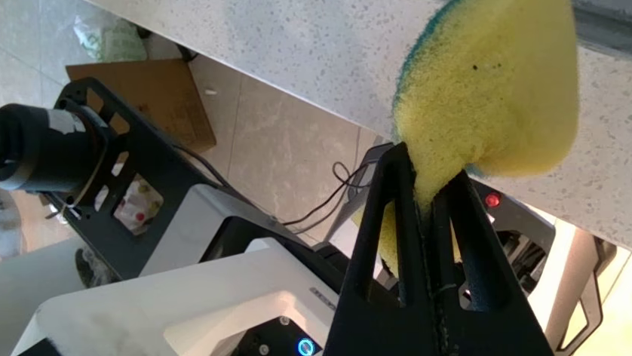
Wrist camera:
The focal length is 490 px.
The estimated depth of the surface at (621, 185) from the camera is 9.9 inches.
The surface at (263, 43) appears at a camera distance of 15.3 inches.
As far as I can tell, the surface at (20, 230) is 113.0 inches from the camera.
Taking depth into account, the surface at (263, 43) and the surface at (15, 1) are 91.0 inches apart.
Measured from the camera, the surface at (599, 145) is 10.0 inches away.
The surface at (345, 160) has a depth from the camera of 55.4 inches.
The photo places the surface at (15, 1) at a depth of 88.0 inches.
